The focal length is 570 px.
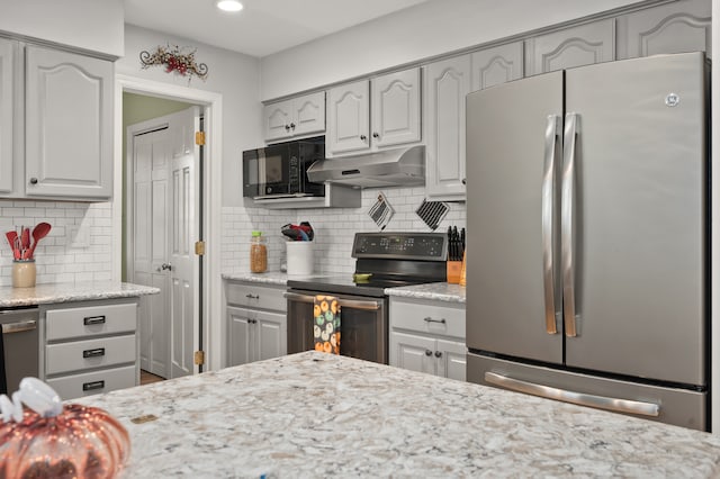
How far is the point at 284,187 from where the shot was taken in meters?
3.99

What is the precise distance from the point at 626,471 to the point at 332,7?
10.5 feet

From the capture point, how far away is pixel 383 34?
358 cm

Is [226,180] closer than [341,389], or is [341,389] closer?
[341,389]

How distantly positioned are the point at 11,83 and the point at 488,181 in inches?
96.3

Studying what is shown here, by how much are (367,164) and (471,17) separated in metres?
1.01

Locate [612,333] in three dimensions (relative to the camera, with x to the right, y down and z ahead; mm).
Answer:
(891, 331, 2018)

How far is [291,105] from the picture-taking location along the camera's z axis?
165 inches

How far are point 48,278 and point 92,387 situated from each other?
2.75 feet

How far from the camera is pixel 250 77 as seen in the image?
4.36 meters

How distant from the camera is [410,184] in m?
3.77

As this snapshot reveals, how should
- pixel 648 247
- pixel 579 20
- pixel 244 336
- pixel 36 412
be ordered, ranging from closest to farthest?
pixel 36 412 → pixel 648 247 → pixel 579 20 → pixel 244 336

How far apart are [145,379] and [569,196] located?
3.75m

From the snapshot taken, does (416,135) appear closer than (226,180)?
Yes

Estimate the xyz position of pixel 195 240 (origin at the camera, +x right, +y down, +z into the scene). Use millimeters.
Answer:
(-1206, 4, 4184)

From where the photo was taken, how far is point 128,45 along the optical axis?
3.65 metres

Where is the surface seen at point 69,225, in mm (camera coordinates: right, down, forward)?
(-1734, -84, 3408)

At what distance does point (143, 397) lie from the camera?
1.09 metres

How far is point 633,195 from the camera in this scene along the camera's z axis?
1.97m

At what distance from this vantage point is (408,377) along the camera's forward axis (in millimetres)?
1242

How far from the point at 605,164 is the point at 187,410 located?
1662 millimetres

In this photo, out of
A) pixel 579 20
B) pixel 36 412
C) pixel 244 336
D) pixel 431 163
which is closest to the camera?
pixel 36 412

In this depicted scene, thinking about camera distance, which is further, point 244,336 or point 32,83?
point 244,336
